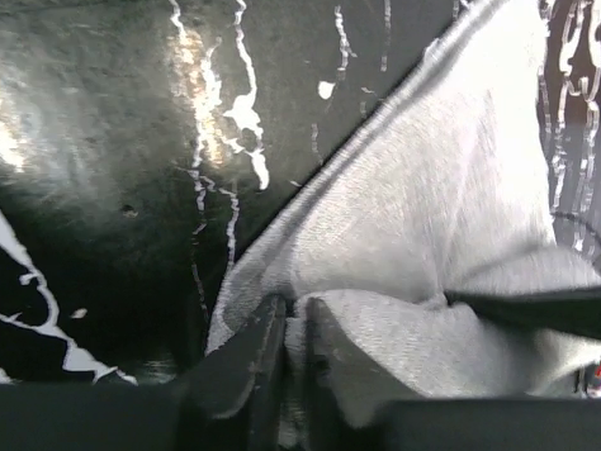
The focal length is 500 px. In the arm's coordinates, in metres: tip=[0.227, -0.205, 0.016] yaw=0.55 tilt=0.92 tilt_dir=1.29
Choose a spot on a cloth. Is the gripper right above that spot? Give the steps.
Cloth: at (429, 207)
Where the gripper would land: (296, 308)
Offset right in the image ≈ 0.079 m
Offset up in the image ≈ 0.018 m
Image right, in the arm's axes = (cos(yaw), sin(yaw)) = (cos(0.55), sin(0.55)) = (0.853, 0.523)
Image up, in the arm's axes = (-sin(yaw), cos(yaw)) = (-0.523, 0.853)
Move = offset right × image right + offset up × image up = 0.079 × (0.853, 0.523) + 0.018 × (-0.523, 0.853) = (0.058, 0.057) m
Goal = tip + move = (0.227, -0.205) + (0.058, 0.057) = (0.285, -0.148) m
Distance to move = √(0.058² + 0.057²) = 0.081 m
Lined up (within 0.02 m)? 0.081 ≥ 0.02, so no
